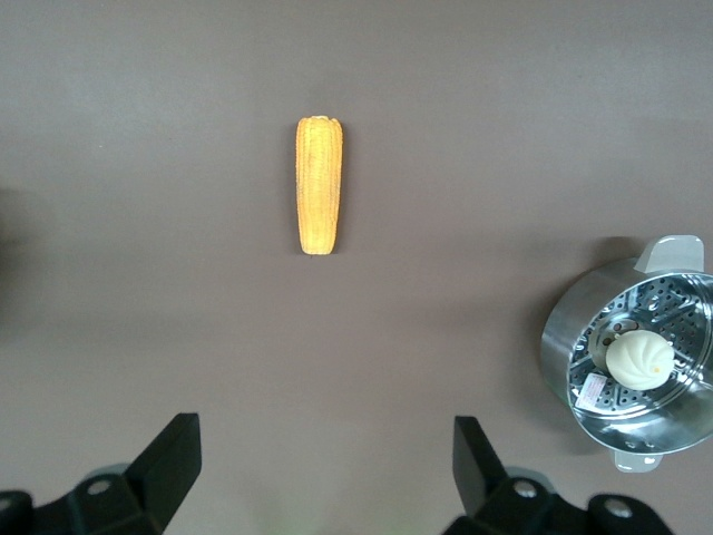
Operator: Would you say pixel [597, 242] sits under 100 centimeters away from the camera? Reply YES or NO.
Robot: YES.
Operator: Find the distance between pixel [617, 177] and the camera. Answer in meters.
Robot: 0.526 meters.
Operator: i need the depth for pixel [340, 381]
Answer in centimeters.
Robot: 58.7 centimeters.
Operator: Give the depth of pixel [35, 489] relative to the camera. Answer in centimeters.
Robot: 61.7 centimeters.
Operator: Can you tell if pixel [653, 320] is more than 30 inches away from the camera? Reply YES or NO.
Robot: NO.
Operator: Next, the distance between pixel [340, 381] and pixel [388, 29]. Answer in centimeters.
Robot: 43.7 centimeters.
